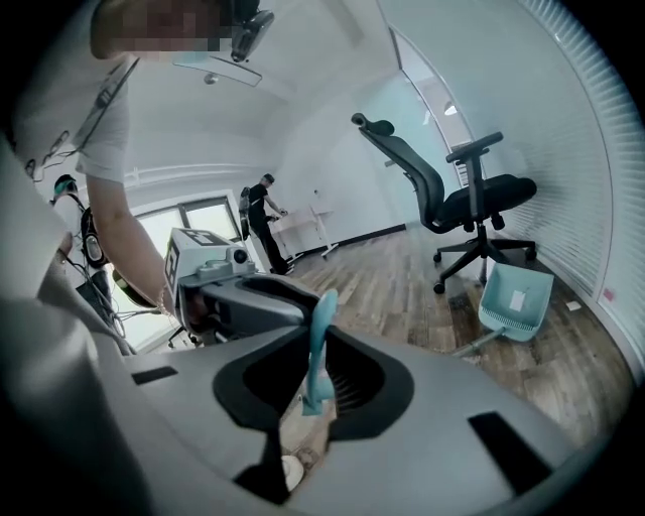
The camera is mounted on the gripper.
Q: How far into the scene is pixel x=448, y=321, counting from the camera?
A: Around 47.6 cm.
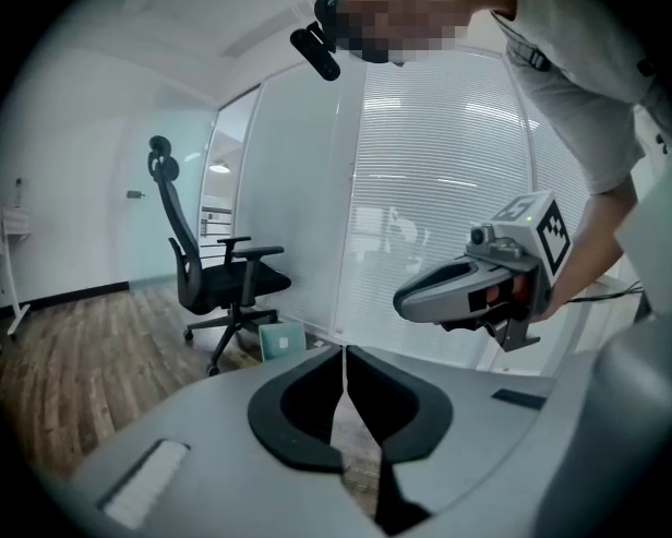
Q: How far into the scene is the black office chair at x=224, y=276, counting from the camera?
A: Around 81.8 cm.
